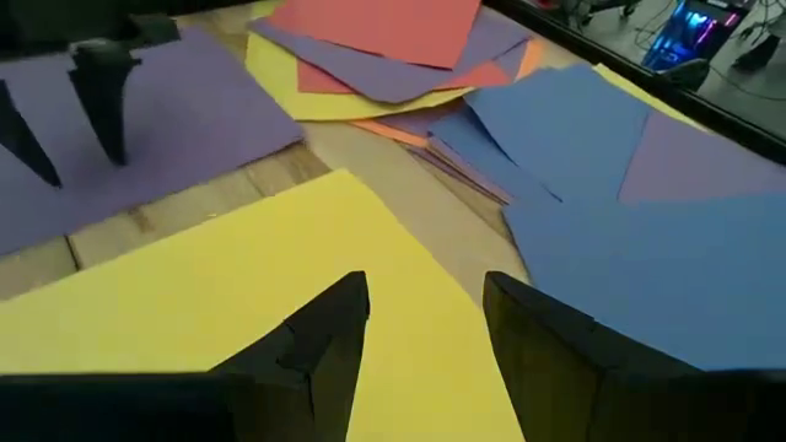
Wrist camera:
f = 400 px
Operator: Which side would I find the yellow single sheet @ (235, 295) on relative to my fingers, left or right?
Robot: Left.
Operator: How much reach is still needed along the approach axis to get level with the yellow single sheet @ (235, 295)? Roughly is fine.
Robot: 12 cm.
